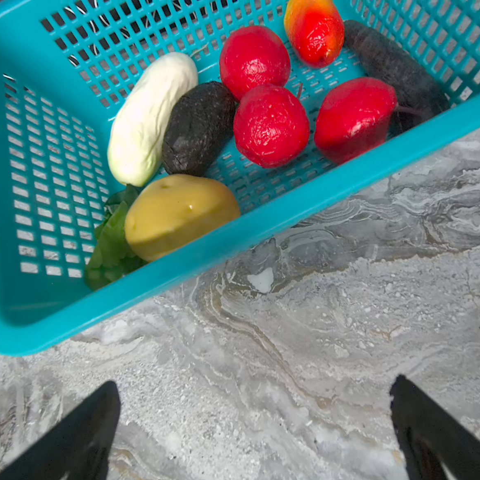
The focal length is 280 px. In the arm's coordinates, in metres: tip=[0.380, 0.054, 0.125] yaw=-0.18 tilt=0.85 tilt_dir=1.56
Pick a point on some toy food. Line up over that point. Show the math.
Toy food: pixel (255, 60)
Going straight down, the gripper lands at: (283, 372)
Gap right in the image ≈ -0.008 m
Gap up in the image ≈ 0.218 m
Image right, in the arm's axes = (cos(yaw), sin(yaw)) = (cos(-0.18), sin(-0.18)) = (0.984, -0.179)
Image up, in the arm's axes = (-sin(yaw), cos(yaw)) = (0.179, 0.984)
Move = gap right × image right + gap up × image up = -0.008 × (0.984, -0.179) + 0.218 × (0.179, 0.984) = (0.031, 0.216) m
New position = tip + move = (0.380, 0.054) + (0.031, 0.216) = (0.411, 0.270) m
Distance to move = √(0.031² + 0.216²) = 0.218 m
Lined up to begin with (within 0.02 m)? 0.218 ≥ 0.02, so no
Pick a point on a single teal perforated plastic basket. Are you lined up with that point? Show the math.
Single teal perforated plastic basket: pixel (17, 324)
Going straight down, the gripper lands at: (283, 372)
Gap right in the image ≈ -0.116 m
Gap up in the image ≈ 0.025 m
Image right, in the arm's axes = (cos(yaw), sin(yaw)) = (cos(-0.18), sin(-0.18)) = (0.984, -0.179)
Image up, in the arm's axes = (-sin(yaw), cos(yaw)) = (0.179, 0.984)
Move = gap right × image right + gap up × image up = -0.116 × (0.984, -0.179) + 0.025 × (0.179, 0.984) = (-0.110, 0.045) m
New position = tip + move = (0.380, 0.054) + (-0.110, 0.045) = (0.270, 0.099) m
Distance to move = √((-0.110)² + 0.045²) = 0.119 m
Lined up (within 0.02 m)? 0.119 ≥ 0.02, so no
